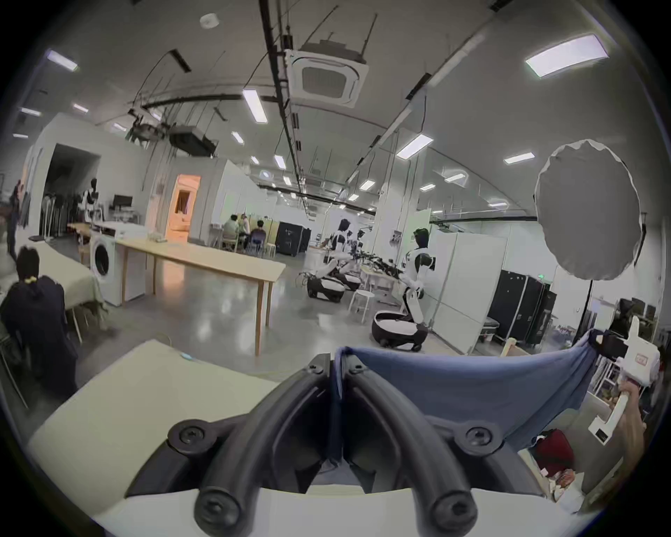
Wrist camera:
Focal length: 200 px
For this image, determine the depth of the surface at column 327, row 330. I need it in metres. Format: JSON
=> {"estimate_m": 2.50}
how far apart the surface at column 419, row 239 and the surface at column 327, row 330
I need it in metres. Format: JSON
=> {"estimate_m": 1.65}
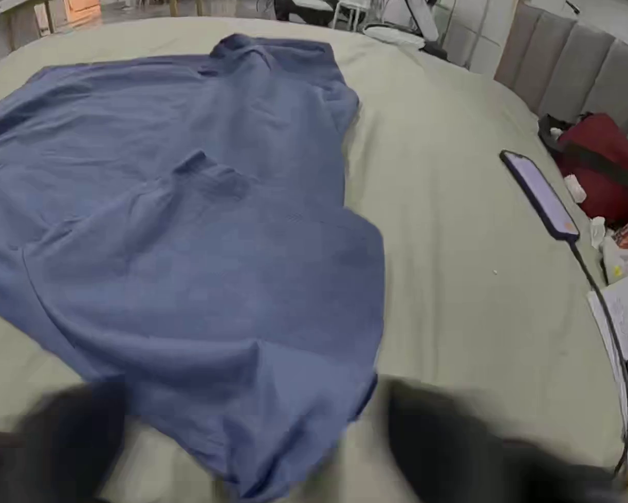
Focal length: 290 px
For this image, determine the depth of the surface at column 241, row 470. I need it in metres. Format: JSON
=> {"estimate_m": 0.10}
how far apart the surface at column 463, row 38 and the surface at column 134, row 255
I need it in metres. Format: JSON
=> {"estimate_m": 3.86}
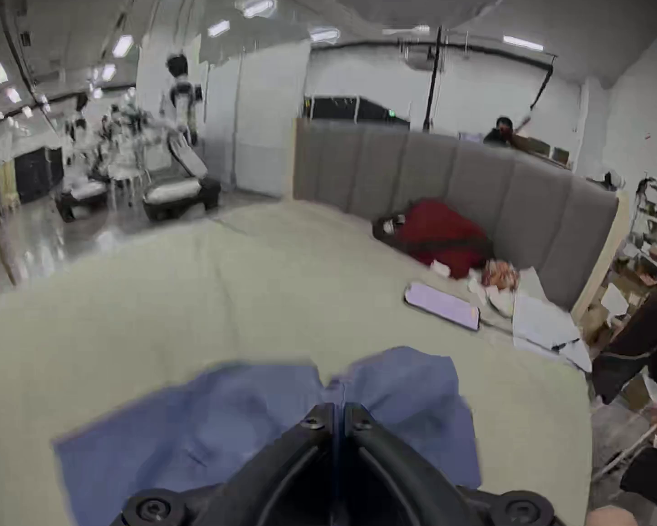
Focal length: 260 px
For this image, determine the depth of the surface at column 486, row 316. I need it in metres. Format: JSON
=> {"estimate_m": 0.46}
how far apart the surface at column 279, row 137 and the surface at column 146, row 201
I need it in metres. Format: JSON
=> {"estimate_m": 1.44}
